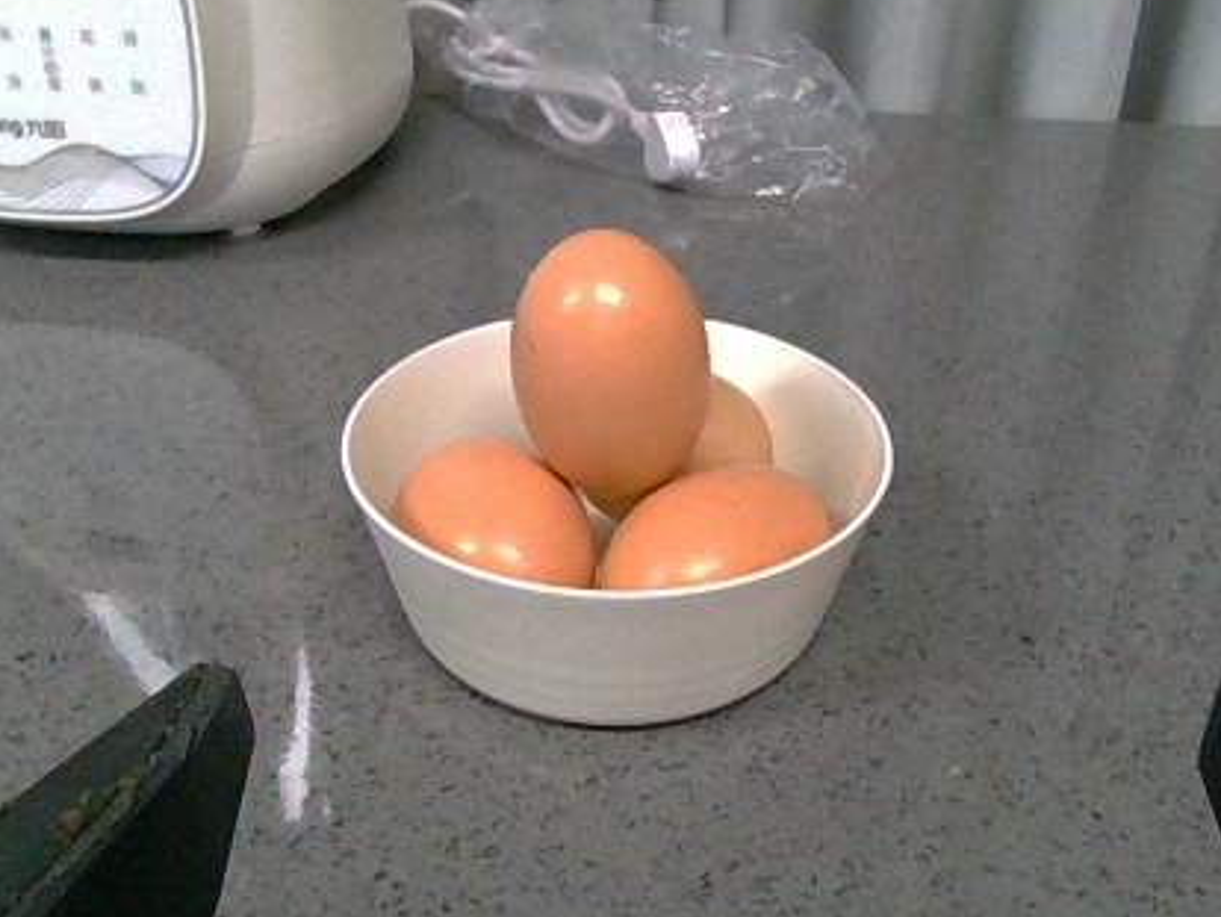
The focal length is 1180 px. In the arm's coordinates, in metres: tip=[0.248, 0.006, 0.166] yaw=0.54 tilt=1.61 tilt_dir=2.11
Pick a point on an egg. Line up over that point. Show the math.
Egg: pixel (611, 358)
Where the gripper would land: below the image
Error right in the image ≈ -0.009 m
Error up in the image ≈ 0.137 m
Image right, in the arm's axes = (cos(yaw), sin(yaw)) = (cos(0.54), sin(0.54)) = (0.858, 0.514)
Image up, in the arm's axes = (-sin(yaw), cos(yaw)) = (-0.514, 0.858)
Move = error right · image right + error up · image up = -0.009 · (0.858, 0.514) + 0.137 · (-0.514, 0.858) = (-0.078, 0.113) m
Target = tip + move = (0.248, 0.006) + (-0.078, 0.113) = (0.170, 0.119) m
Length of the move = √((-0.078)² + 0.113²) = 0.137 m
Lined up before moving (within 0.02 m)? 0.137 ≥ 0.02, so no
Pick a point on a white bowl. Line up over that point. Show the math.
White bowl: pixel (611, 656)
Where the gripper would land: below the image
Error right in the image ≈ -0.010 m
Error up in the image ≈ 0.097 m
Image right, in the arm's axes = (cos(yaw), sin(yaw)) = (cos(0.54), sin(0.54)) = (0.858, 0.514)
Image up, in the arm's axes = (-sin(yaw), cos(yaw)) = (-0.514, 0.858)
Move = error right · image right + error up · image up = -0.010 · (0.858, 0.514) + 0.097 · (-0.514, 0.858) = (-0.058, 0.078) m
Target = tip + move = (0.248, 0.006) + (-0.058, 0.078) = (0.190, 0.084) m
Length of the move = √((-0.058)² + 0.078²) = 0.097 m
Lined up before moving (within 0.02 m)? 0.097 ≥ 0.02, so no
